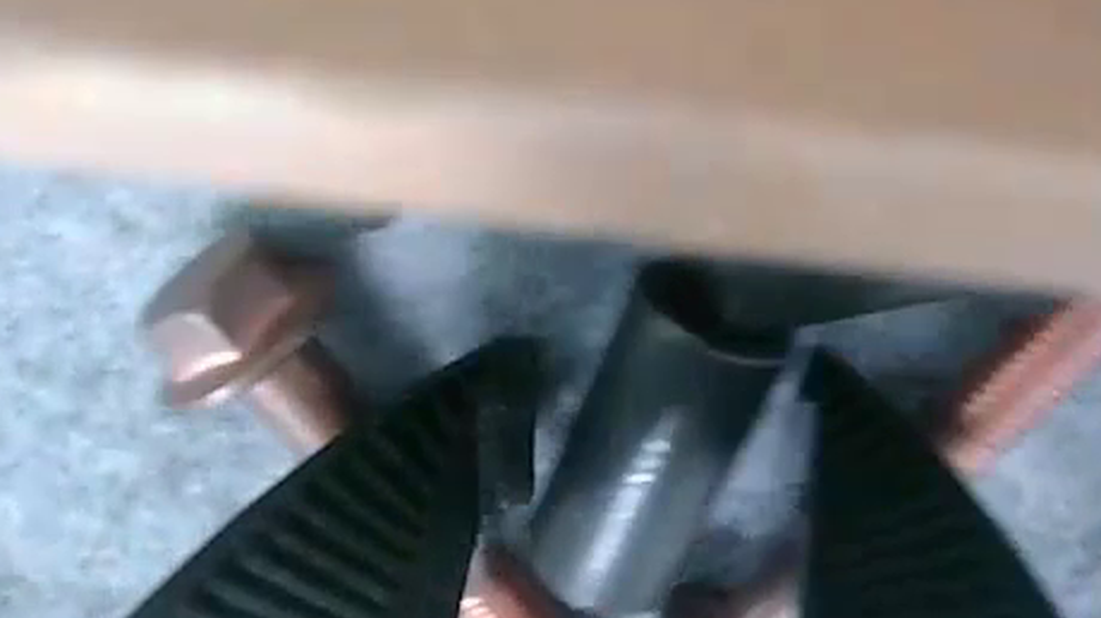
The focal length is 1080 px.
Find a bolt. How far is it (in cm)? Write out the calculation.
Pixel: (228, 324)
Edge pixels: (154, 299), (336, 365)
Size in the image = √((336 - 154)² + (365 - 299)²) = 194 px
Real size ≈ 1.9 cm
Depth = focal length · real size / size in the image = 1080 · 1.9 / 194 = 10.6 cm
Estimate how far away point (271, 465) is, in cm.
12.1
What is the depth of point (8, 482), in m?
0.122
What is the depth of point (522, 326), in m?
0.113
